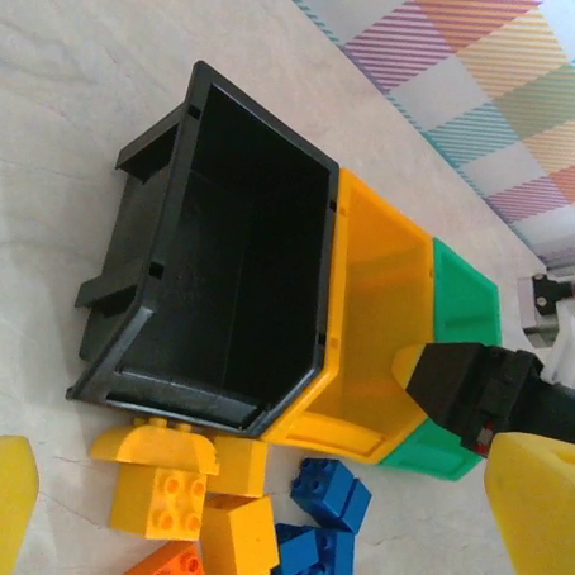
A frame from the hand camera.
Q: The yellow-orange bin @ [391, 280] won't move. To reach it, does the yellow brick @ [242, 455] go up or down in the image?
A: up
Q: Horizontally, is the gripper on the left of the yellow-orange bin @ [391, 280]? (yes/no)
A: yes
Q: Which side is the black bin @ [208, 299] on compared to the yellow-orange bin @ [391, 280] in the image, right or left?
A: left
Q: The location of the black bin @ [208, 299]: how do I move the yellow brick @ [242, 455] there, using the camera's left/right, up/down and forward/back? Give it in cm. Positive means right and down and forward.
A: [-2.4, -8.9, 4.1]
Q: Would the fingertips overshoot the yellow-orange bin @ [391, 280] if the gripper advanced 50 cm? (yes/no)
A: yes
